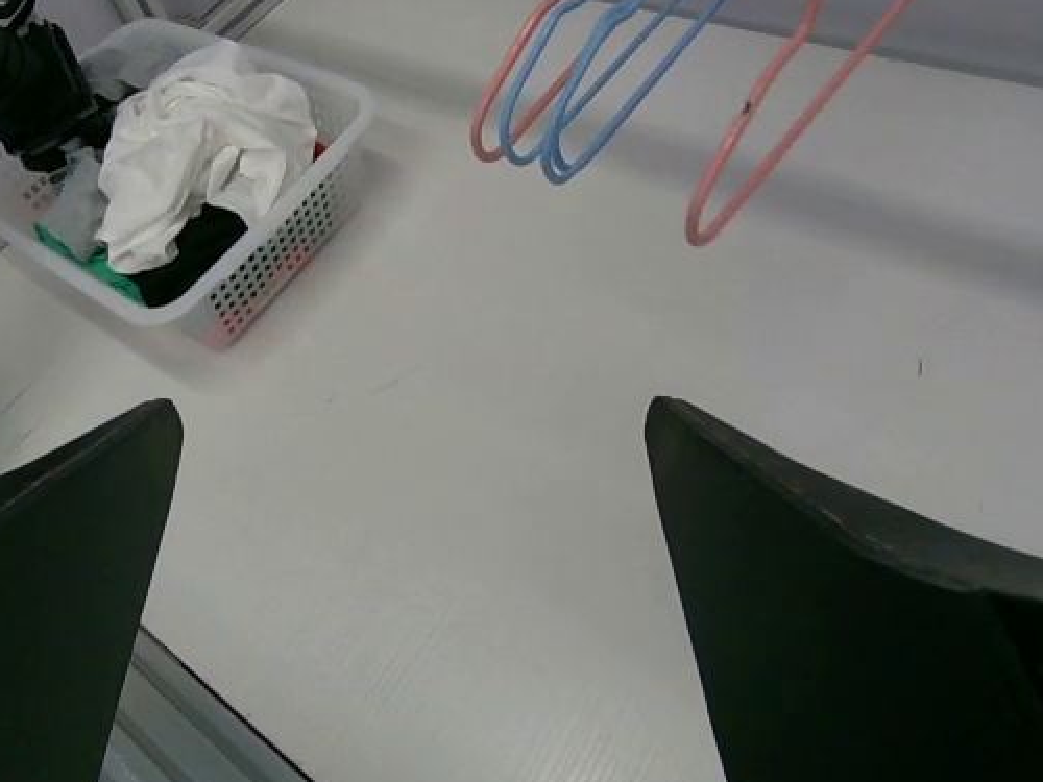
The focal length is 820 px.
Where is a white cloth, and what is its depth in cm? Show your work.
Position in the image: (222, 134)
Edges: (104, 192), (307, 100)
Apparent span = sqrt((307 - 104)^2 + (192 - 100)^2) = 223 px
True span: about 17.2 cm
Distance from the camera = focal length * true span / apparent span = 820 * 17.2 / 223 = 63.2 cm
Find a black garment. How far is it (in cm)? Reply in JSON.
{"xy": [209, 234], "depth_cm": 60.6}
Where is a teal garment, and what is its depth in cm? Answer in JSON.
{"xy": [96, 261], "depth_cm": 65.4}
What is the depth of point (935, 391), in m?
0.510
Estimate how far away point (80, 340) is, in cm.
71.9
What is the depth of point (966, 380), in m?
0.510
